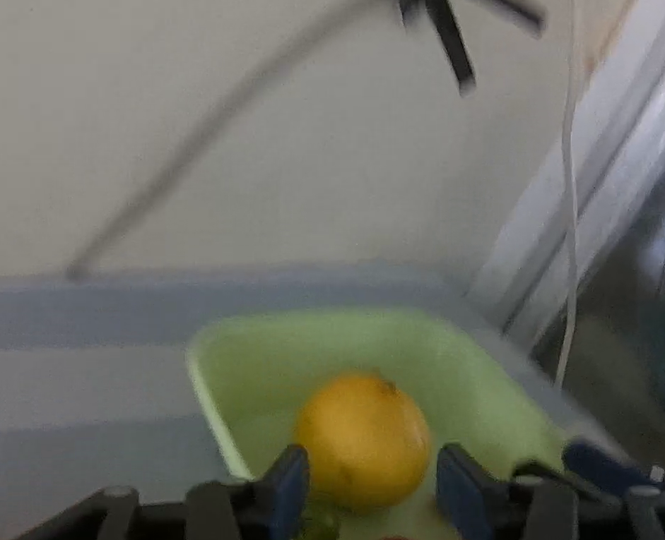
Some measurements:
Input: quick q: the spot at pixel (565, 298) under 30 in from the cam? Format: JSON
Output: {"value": true}
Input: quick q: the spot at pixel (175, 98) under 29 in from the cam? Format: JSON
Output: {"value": true}
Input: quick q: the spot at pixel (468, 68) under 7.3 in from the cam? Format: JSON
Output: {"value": false}
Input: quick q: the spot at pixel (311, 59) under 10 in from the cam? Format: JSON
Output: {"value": false}
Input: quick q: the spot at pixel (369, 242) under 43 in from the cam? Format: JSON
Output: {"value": true}
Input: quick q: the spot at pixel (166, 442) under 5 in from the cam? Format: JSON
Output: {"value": false}
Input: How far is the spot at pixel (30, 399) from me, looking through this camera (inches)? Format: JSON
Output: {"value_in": 8.9}
